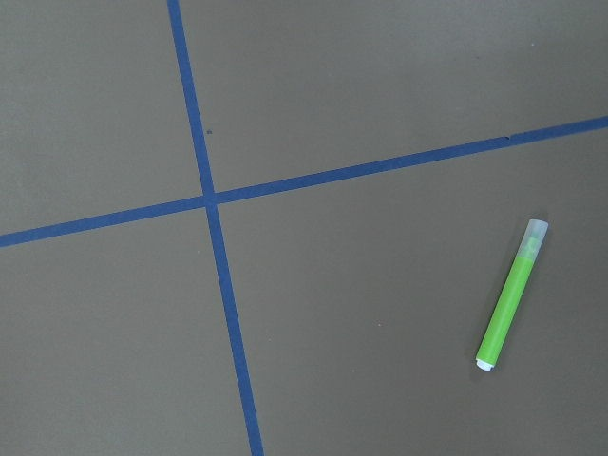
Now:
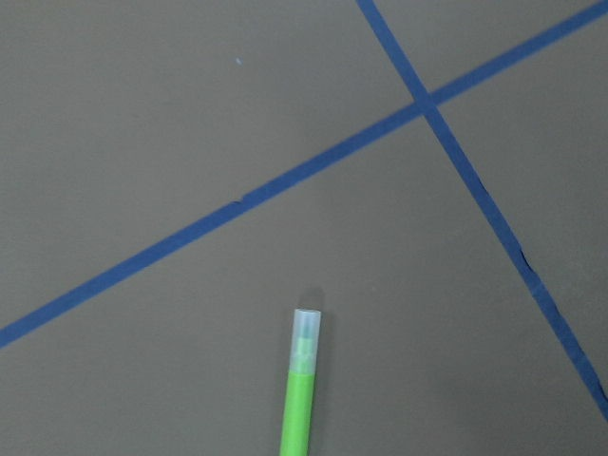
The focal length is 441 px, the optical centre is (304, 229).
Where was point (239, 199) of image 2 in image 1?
[509, 136]
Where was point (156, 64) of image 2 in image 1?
[477, 31]
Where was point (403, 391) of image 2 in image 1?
[583, 298]
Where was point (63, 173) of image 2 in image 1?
[398, 83]
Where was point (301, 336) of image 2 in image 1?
[532, 236]
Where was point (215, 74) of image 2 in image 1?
[514, 49]
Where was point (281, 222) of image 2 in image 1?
[532, 160]
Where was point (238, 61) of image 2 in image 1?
[532, 45]
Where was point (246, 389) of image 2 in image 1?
[479, 262]
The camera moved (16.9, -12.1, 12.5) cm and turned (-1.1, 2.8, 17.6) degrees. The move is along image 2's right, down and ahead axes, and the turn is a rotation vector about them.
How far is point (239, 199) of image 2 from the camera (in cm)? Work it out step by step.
Same point in image 1: (509, 136)
Lens distortion: small
Corrected for the turn = (509, 136) rotated by (1.1, -2.8, -17.6) degrees = (447, 75)
Shift in x = 447 - 239 = 208 px
Pixels from centre = 447 - 304 = 143 px
Depth = (focal length * move right - pixels from centre * move ahead) / shift = (441 * 16.9 - 143 * 12.5) / 208 = (7452.9 - 1787.5) / 208 = 5665.4 / 208 = 27.2 cm
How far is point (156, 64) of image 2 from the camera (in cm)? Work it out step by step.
Same point in image 1: (477, 31)
Lens distortion: small
Corrected for the turn = (477, 31) rotated by (1.1, -2.8, -17.6) degrees = (386, -16)
Shift in x = 386 - 156 = 230 px
Pixels from centre = 386 - 304 = 82 px
Depth = (focal length * move right - pixels from centre * move ahead) / shift = (441 * 16.9 - 82 * 12.5) / 230 = (7452.9 - 1025) / 230 = 6427.9 / 230 = 27.9 cm
